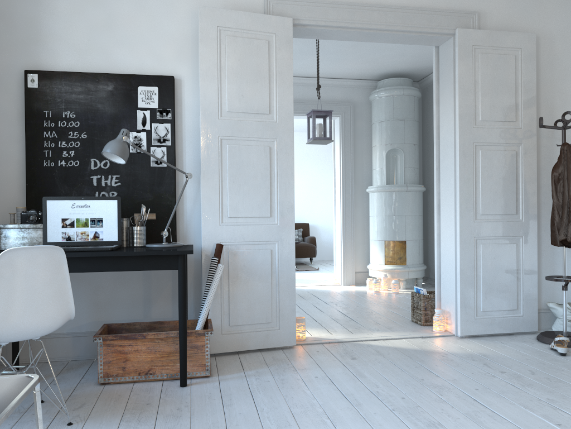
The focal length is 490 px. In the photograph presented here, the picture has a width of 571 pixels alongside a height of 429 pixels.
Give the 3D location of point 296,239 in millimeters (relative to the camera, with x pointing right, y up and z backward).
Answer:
(238, -327, -10273)

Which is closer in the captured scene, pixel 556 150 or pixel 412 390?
pixel 412 390

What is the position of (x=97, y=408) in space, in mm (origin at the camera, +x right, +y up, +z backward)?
(-931, -911, -2446)

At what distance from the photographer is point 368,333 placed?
12.8ft

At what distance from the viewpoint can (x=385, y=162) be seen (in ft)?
21.1

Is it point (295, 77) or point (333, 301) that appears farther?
point (295, 77)

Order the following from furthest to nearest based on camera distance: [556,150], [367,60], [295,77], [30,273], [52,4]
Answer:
[295,77], [367,60], [556,150], [52,4], [30,273]

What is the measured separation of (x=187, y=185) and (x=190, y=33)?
106 cm

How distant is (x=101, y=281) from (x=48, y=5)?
6.13 ft

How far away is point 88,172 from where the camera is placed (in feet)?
10.8

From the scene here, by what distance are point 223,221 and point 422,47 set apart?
3481 millimetres

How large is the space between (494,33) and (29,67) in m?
3.36

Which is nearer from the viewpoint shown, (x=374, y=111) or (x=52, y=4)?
(x=52, y=4)

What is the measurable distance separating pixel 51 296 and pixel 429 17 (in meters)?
3.24

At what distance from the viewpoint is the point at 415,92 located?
6.38 m

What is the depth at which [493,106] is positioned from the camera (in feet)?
12.4

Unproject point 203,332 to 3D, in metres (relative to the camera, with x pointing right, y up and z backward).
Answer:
(-0.48, -0.63, -2.87)

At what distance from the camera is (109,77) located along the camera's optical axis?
10.8 feet

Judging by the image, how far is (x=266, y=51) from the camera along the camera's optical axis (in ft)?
11.3

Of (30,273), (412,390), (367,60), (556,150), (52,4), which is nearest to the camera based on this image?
(30,273)

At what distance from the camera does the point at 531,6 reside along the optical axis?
12.9ft

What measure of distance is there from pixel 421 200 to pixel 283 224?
3.47 meters

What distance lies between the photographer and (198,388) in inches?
107
